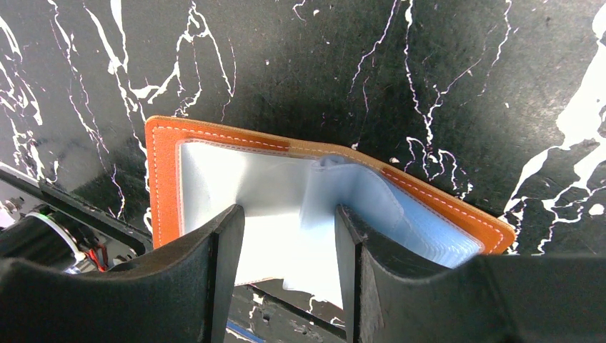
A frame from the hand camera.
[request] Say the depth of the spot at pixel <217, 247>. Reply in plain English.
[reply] 100 mm or so.
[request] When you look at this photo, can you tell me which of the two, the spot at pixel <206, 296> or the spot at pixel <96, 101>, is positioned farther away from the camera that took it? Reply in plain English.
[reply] The spot at pixel <96, 101>, it's more distant.
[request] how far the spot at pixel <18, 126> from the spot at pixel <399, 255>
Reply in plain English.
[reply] approx 308 mm
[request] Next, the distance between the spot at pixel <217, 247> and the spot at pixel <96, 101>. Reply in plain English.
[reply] 152 mm
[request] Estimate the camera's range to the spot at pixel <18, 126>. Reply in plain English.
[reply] The camera is 246 mm from the spot at pixel <18, 126>.
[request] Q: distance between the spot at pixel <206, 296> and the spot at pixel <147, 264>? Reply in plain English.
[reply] Looks like 22 mm.
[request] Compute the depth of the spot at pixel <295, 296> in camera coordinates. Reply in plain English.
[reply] Estimated at 214 mm.
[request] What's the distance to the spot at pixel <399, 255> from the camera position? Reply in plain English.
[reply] Around 83 mm.
